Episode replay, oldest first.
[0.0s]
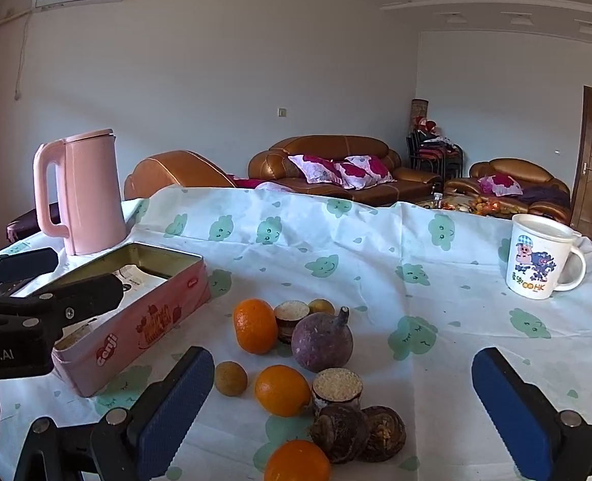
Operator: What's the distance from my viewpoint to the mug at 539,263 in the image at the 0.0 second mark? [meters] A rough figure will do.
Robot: Somewhere near 0.30 m.
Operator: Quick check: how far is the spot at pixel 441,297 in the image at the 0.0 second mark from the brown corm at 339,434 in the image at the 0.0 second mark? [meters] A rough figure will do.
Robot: approx 0.24 m
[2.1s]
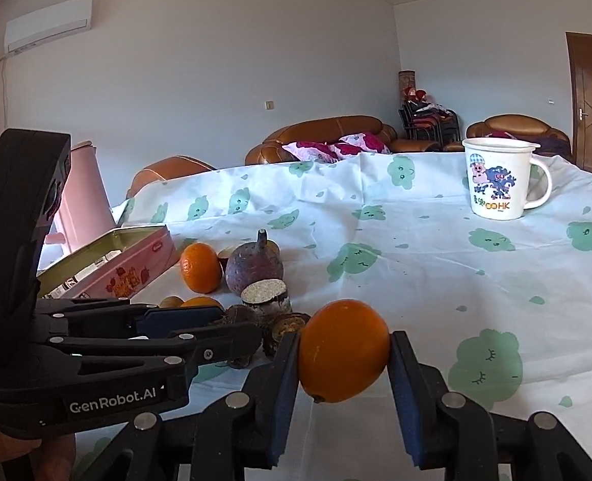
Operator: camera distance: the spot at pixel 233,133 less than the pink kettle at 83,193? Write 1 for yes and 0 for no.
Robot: 0
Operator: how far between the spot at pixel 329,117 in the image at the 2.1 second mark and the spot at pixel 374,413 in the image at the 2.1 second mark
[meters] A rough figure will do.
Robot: The distance is about 3.70 m.
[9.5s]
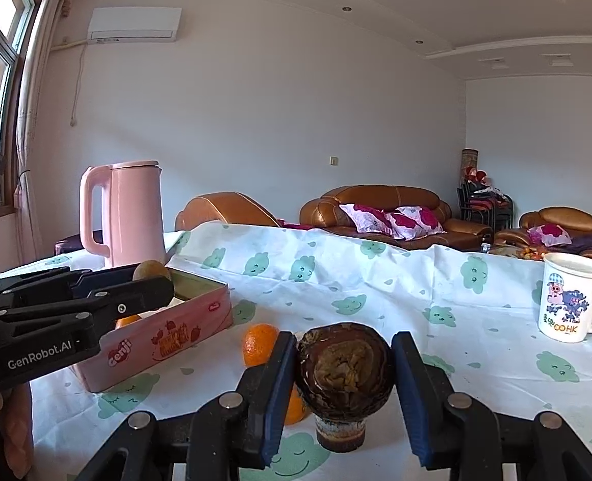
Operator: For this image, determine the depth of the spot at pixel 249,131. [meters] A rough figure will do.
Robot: About 2.66 m.
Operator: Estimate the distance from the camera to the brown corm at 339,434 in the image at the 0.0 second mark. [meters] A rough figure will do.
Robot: Estimated at 0.15 m.
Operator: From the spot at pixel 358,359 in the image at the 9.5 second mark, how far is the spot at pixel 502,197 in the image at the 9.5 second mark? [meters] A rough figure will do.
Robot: roughly 4.47 m
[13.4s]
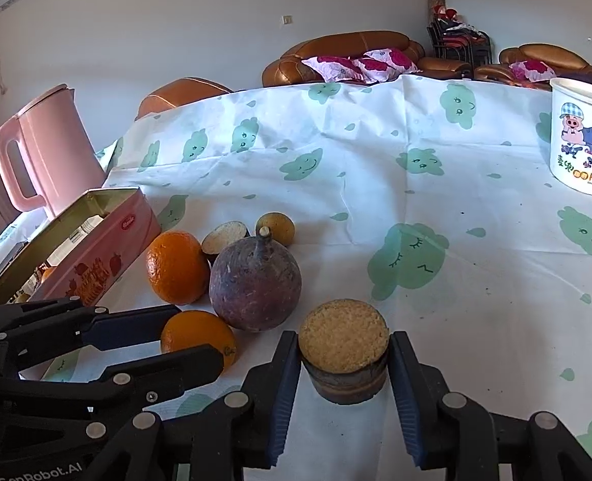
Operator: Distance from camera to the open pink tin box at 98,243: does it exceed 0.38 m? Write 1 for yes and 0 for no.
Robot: 0
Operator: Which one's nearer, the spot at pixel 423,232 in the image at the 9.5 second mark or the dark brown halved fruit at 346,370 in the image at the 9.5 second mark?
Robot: The dark brown halved fruit at 346,370 in the image at the 9.5 second mark is closer to the camera.
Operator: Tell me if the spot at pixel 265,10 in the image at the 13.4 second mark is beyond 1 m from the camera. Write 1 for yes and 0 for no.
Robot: 1
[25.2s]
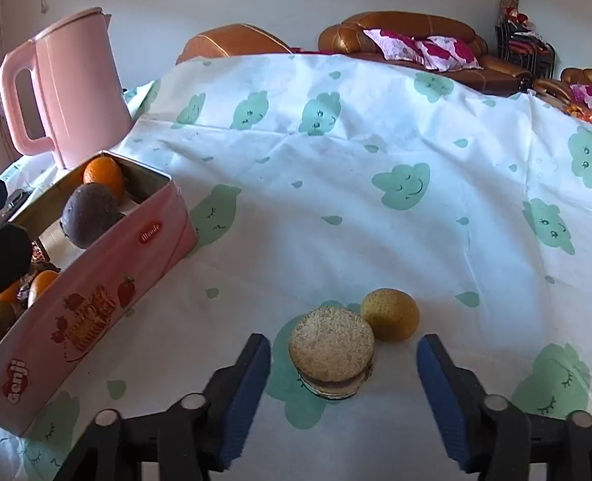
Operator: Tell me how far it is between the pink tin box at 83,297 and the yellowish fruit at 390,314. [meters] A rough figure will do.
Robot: 0.16 m
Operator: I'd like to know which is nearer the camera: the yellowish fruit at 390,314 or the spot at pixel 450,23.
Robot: The yellowish fruit at 390,314 is closer.
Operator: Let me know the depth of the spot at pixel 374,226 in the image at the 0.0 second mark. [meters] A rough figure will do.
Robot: Its depth is about 0.48 m.
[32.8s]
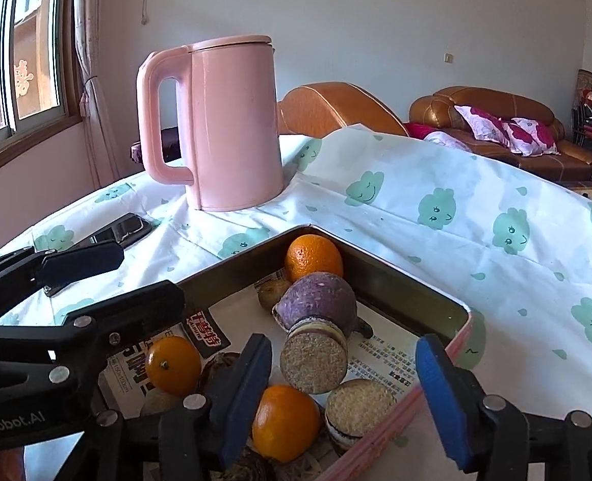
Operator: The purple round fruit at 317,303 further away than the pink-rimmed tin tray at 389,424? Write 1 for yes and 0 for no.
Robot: 1
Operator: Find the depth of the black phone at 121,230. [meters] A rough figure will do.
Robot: Its depth is about 0.35 m.
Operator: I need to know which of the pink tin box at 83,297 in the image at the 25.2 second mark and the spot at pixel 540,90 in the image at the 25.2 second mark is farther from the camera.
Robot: The spot at pixel 540,90 in the image at the 25.2 second mark is further away.
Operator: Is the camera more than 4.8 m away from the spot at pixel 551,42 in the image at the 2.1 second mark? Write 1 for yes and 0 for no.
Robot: 0
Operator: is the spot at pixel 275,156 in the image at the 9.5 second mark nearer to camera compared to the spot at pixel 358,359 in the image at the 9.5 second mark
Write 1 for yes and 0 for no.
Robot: 0
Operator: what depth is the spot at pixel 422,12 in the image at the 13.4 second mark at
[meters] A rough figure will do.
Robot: The camera is 3.18 m from the spot at pixel 422,12 in the image at the 13.4 second mark.
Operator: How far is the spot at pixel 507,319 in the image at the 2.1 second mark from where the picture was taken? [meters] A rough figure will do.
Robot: It's roughly 0.17 m from the lens.
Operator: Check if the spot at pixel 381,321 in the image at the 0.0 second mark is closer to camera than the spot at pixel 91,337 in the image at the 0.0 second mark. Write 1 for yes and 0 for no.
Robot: 0
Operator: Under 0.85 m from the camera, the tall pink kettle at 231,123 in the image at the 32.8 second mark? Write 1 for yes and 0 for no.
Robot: 1
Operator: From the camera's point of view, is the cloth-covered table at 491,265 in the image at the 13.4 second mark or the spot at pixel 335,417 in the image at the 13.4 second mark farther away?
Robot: Looks like the cloth-covered table at 491,265 in the image at the 13.4 second mark.
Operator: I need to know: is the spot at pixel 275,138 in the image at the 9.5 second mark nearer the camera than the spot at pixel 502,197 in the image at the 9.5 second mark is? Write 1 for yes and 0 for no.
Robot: 1
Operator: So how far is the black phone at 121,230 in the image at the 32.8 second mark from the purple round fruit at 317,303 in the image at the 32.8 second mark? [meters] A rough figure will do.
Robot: It comes to 0.30 m.
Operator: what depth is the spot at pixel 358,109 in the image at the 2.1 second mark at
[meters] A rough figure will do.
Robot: Roughly 3.74 m.
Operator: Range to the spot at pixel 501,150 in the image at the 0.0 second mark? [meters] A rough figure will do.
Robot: The spot at pixel 501,150 in the image at the 0.0 second mark sits about 3.47 m away.
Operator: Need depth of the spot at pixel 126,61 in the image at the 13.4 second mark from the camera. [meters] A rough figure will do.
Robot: About 1.84 m from the camera.
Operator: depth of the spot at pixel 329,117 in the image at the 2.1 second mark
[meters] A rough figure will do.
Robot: Roughly 3.49 m from the viewpoint.
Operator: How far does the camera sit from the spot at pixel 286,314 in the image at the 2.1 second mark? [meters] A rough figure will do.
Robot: That's 0.19 m.
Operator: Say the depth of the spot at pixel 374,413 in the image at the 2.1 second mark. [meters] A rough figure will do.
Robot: Close to 0.14 m.
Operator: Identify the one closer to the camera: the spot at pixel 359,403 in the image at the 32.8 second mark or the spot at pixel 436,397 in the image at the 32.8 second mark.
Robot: That's the spot at pixel 436,397 in the image at the 32.8 second mark.
